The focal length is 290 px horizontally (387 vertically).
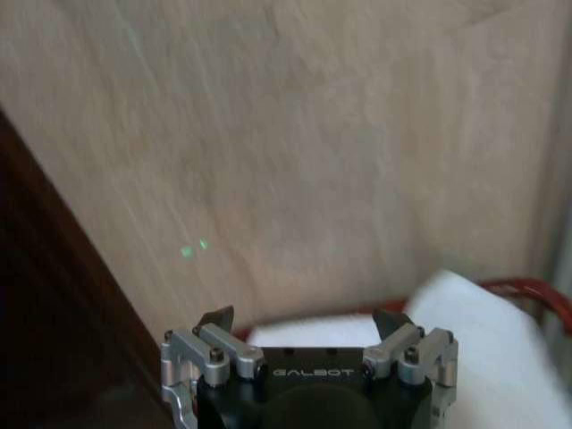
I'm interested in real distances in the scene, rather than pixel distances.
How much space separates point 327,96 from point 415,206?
0.619 feet

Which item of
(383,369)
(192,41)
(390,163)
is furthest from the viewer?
(390,163)

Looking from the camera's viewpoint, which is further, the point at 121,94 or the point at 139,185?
the point at 139,185

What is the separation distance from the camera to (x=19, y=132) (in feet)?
1.324

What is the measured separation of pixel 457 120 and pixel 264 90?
25.5 cm

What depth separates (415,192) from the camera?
1.417 feet

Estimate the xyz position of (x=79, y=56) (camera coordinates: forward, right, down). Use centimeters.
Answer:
(36.6, -26.5, -15.5)

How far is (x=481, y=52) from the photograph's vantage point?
0.346 meters

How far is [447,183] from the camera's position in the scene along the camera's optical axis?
42.2 cm

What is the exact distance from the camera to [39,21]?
34.8 centimetres

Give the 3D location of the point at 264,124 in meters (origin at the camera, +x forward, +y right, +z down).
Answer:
(0.396, -0.032, -0.097)

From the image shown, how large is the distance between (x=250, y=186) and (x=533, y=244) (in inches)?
17.83

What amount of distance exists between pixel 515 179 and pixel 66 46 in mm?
618

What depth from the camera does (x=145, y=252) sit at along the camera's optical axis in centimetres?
50.2

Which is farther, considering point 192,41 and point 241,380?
point 192,41

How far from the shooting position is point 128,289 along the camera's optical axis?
54.0 centimetres

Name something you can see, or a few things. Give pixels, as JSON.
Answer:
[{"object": "white towel", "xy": [483, 349]}]

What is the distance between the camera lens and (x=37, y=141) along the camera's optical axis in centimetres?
41.1
